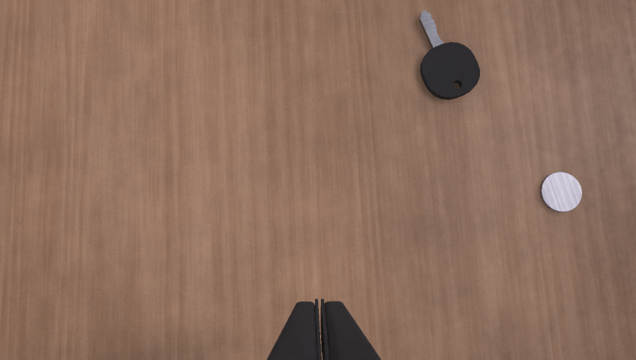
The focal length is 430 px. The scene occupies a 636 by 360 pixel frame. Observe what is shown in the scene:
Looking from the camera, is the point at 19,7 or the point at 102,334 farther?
the point at 19,7

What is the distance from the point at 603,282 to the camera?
189 mm

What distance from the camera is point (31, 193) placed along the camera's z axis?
196 mm

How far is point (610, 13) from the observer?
20.6 centimetres

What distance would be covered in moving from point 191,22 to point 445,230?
0.506 feet

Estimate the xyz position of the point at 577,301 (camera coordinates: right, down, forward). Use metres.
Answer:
(0.113, 0.053, 0.188)

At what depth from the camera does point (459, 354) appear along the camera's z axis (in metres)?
0.18

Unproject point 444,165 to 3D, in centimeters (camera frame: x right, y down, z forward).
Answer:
(5.8, -0.7, 19.6)

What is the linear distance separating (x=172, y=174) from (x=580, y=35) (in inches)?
7.96

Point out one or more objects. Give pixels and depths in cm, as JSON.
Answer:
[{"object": "key", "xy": [447, 64], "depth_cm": 19.9}, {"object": "coin", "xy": [560, 192], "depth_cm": 19.2}]

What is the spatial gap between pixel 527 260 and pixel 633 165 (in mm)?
66

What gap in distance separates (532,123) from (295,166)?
111 millimetres

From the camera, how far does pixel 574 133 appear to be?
19.8 cm

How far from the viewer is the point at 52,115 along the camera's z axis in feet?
0.66

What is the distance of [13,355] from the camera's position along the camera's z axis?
0.612 ft

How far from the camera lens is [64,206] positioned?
0.640ft
